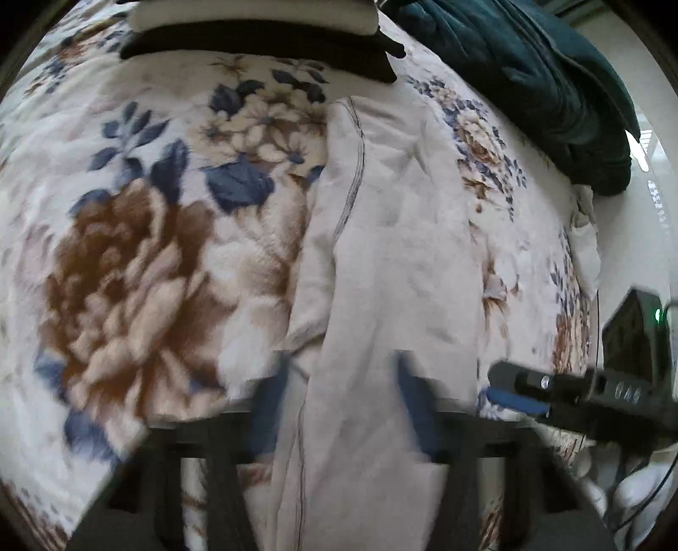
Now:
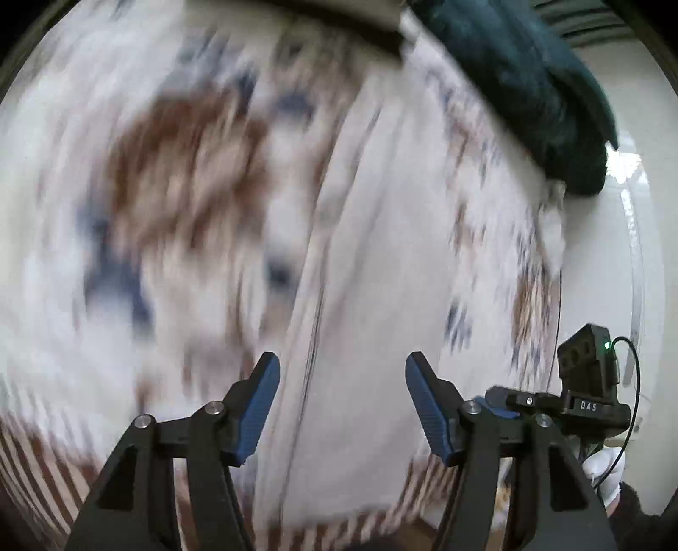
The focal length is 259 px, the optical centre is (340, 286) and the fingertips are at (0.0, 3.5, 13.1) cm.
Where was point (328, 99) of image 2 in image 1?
[294, 144]
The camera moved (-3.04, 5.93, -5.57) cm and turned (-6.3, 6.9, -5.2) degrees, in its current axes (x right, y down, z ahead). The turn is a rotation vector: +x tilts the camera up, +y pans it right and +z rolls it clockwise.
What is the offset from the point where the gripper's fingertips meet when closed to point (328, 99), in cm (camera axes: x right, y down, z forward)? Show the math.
Match in image 1: (294, 144)
Lens distortion: significant, but it mostly cancels in the depth
Corrected for the turn = (294, 144) rotated by (6.3, -6.9, 5.2) degrees = (272, 94)
Shift in x = 272 − 328 = -56 px
Pixels from centre = 272 − 340 = -68 px
Depth = (focal length × move right − pixels from centre × move ahead) ÷ shift = (259 × (-3.04) − (-68) × (-5.57)) ÷ (-56) = (-787.36 − 378.76) ÷ (-56) = -1166.12 ÷ (-56) = 20.8 cm
Right of the camera ≈ -1.2 cm
Down from the camera ≈ -18.5 cm
From the fingertips = (right, down, depth) − fingertips = (-1.2, -18.5, 20.8) − (0.0, 3.5, 13.1) = (-1.2, -22.0, 7.7) cm
Would closing now pinch that exact spot? no
